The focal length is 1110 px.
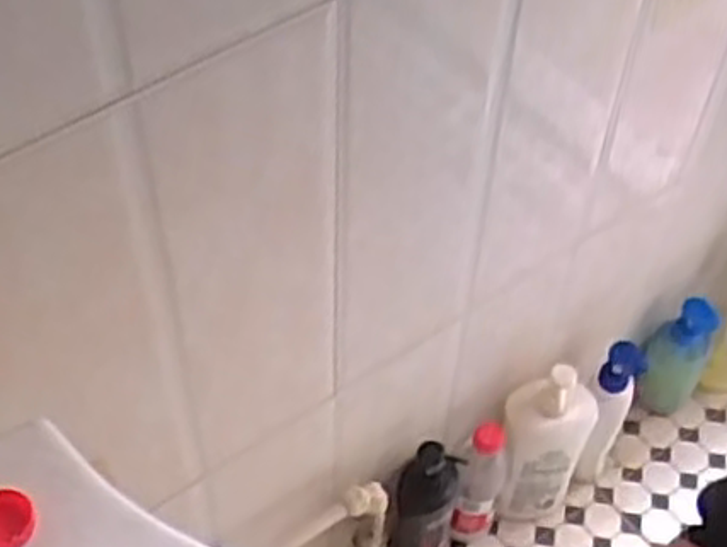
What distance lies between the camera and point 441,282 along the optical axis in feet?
3.462

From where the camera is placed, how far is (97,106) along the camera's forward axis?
61.1 cm

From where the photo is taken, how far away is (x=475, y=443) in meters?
1.252

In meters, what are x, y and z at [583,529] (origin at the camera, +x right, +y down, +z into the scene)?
(0.278, 0.325, 1.430)

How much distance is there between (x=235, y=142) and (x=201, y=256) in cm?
9.9

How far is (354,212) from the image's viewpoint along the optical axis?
0.855m

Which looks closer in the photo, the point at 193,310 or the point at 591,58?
the point at 193,310

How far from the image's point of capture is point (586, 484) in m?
1.447

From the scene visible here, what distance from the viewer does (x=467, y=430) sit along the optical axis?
1255mm

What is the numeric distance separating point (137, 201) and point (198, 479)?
0.360 metres

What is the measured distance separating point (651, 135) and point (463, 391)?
32.7 cm

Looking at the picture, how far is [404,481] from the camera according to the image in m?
1.224

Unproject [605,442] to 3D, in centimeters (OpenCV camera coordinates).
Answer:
(30.5, 21.4, 143.1)

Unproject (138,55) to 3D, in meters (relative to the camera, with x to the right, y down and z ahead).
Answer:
(-0.124, -0.120, 0.607)

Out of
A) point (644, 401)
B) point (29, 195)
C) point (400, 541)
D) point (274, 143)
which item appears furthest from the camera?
point (644, 401)

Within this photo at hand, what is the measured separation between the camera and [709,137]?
119.8 cm

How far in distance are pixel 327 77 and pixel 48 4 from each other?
0.733 feet

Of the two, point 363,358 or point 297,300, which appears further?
point 363,358

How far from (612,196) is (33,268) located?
69.5 centimetres

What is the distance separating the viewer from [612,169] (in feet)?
3.753

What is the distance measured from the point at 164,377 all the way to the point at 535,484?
2.114 ft

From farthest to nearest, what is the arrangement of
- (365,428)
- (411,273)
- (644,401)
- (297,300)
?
(644,401), (365,428), (411,273), (297,300)

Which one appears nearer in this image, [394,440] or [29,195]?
[29,195]
